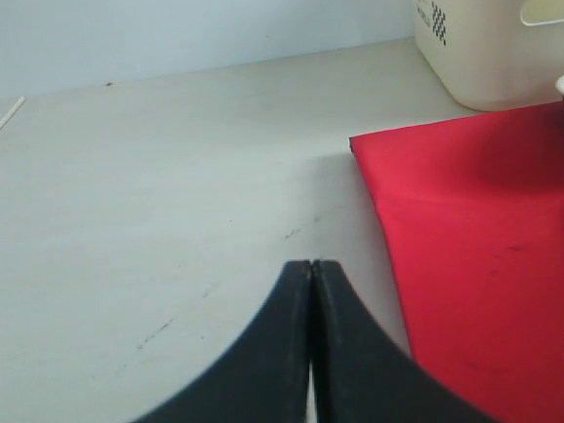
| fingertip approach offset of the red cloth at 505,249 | 0.181 metres |
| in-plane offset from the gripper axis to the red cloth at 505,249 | right: 0.128 metres, down: 0.093 metres |
